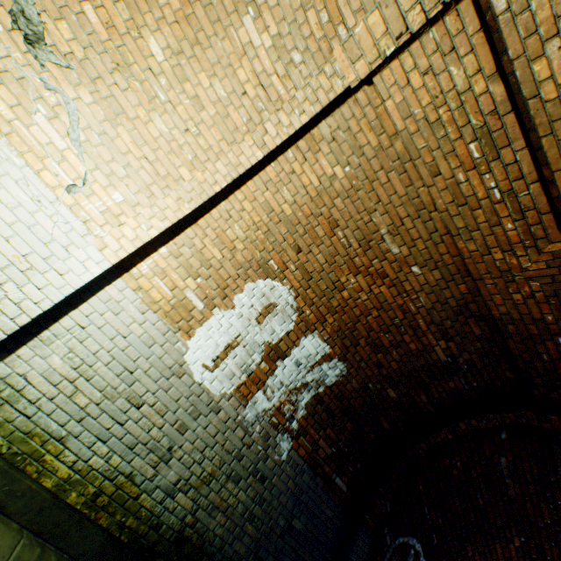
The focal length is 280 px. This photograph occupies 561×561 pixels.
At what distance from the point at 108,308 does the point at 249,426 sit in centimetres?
211

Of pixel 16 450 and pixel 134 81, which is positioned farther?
pixel 134 81

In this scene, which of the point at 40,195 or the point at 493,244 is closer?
the point at 40,195

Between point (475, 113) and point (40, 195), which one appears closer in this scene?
point (475, 113)

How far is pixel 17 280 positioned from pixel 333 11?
3649 mm

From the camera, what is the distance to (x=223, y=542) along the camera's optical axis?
3.10 m

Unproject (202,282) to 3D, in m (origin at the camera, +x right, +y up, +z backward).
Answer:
(-0.92, -0.03, -3.29)

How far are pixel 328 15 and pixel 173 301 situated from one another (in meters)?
3.15

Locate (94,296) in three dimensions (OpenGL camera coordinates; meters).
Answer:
(-1.81, -0.16, -2.72)

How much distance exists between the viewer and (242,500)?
328 cm

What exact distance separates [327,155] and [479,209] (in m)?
1.65

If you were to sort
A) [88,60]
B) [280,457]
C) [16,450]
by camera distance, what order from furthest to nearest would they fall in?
[280,457] > [88,60] > [16,450]

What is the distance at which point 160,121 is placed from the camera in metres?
3.01

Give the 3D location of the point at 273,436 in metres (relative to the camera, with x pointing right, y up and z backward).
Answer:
(-0.10, -2.00, -3.59)

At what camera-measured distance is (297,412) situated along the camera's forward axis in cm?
382

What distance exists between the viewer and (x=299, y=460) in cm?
377

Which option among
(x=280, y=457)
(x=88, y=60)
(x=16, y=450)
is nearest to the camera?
(x=16, y=450)

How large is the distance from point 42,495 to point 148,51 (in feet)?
13.5

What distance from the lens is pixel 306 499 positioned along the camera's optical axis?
376cm

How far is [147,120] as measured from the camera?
117 inches

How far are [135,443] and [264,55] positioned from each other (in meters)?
4.09

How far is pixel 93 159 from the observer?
9.14 feet

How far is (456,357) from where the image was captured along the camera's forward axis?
406 centimetres
